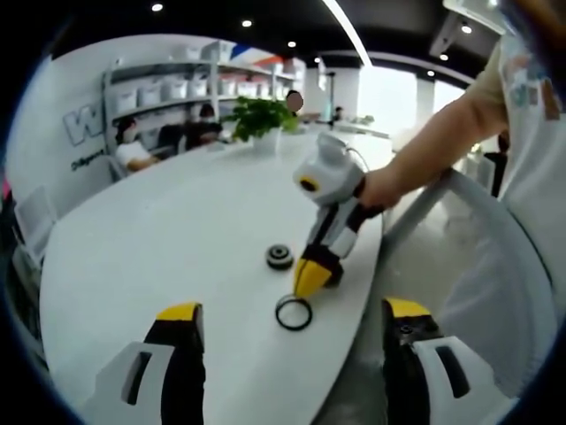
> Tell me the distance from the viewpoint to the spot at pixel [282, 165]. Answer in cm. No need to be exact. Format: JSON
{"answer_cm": 73}
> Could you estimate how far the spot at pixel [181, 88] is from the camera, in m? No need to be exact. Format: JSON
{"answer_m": 1.54}
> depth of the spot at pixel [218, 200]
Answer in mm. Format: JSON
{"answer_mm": 474}
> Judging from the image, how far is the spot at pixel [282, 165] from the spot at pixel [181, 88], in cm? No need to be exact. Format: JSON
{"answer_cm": 196}
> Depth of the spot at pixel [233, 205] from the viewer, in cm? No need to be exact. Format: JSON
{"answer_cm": 45}
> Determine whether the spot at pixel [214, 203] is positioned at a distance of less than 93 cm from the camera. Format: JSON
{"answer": true}
